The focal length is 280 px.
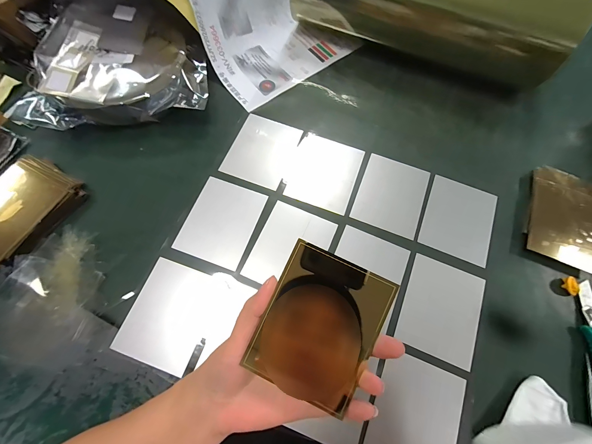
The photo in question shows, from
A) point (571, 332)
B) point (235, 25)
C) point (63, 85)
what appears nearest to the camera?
point (571, 332)

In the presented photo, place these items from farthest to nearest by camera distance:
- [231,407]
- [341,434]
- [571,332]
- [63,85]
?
[63,85] → [571,332] → [341,434] → [231,407]

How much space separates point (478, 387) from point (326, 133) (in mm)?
334

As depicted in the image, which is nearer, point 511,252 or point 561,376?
point 561,376

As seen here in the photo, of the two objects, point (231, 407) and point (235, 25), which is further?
point (235, 25)

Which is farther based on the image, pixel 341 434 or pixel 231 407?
pixel 341 434

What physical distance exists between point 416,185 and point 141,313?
13.93 inches

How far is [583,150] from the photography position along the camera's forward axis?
1.237 ft

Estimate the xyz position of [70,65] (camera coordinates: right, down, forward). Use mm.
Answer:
(-281, -194, 345)

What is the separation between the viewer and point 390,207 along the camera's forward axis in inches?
13.50

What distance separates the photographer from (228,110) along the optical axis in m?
0.39

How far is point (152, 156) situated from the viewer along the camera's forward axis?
359 mm

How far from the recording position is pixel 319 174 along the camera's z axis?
1.169 ft

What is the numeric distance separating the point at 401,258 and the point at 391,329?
0.261ft

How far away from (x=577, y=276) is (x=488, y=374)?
0.518ft

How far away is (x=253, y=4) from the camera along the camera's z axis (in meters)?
0.41

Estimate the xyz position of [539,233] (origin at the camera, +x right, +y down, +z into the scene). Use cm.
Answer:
(28.3, 1.4, 32.2)

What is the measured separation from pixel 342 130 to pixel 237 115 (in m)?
0.15

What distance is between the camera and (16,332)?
27.9 centimetres

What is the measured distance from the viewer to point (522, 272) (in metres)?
0.31

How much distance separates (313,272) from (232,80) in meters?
0.31

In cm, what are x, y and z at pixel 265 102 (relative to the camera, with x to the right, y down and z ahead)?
(-4.4, -17.1, 39.7)

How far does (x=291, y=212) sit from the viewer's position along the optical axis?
33.7 cm
